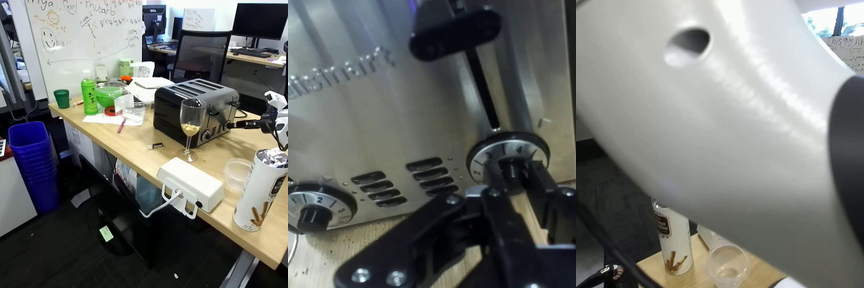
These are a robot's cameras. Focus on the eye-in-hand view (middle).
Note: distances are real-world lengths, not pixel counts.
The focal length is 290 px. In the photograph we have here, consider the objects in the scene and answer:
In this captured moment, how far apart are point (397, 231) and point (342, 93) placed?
0.247ft

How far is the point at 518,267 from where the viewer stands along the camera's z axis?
7.4 cm

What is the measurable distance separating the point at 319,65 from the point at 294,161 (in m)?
0.07

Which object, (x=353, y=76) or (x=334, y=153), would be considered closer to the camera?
(x=353, y=76)

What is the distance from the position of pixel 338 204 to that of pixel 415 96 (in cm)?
10.4

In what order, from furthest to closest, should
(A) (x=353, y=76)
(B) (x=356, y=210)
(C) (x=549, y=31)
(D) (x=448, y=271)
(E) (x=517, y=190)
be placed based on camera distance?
(B) (x=356, y=210), (D) (x=448, y=271), (E) (x=517, y=190), (A) (x=353, y=76), (C) (x=549, y=31)

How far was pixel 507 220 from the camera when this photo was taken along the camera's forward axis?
9.8 centimetres

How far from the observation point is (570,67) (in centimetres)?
12.8

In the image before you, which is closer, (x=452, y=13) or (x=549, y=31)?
(x=452, y=13)

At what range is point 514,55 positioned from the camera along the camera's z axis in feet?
0.41

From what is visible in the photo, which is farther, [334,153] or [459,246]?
[334,153]

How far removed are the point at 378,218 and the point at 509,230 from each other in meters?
0.16

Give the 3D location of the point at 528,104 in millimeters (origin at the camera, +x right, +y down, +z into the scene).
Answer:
(49, -20, 144)

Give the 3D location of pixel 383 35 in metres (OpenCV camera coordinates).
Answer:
(-0.020, -0.044, 0.123)

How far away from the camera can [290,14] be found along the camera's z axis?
0.12 meters

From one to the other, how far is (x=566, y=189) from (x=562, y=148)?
0.163ft

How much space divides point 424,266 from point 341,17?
0.323ft

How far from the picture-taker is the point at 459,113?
0.495 feet

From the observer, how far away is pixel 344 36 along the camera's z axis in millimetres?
124

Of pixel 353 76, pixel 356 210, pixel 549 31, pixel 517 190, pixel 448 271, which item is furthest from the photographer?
pixel 356 210

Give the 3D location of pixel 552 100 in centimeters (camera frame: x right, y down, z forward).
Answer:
(6.1, -2.2, 14.2)

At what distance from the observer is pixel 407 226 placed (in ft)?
0.34

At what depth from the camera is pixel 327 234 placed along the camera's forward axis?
26.6cm
